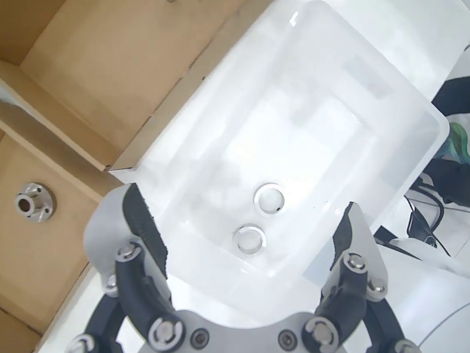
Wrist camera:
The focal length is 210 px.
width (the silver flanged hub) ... 2 in.
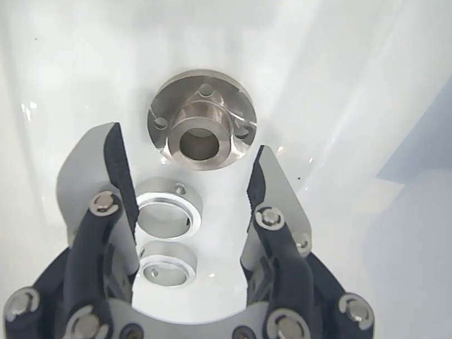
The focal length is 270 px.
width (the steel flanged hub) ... 2 in.
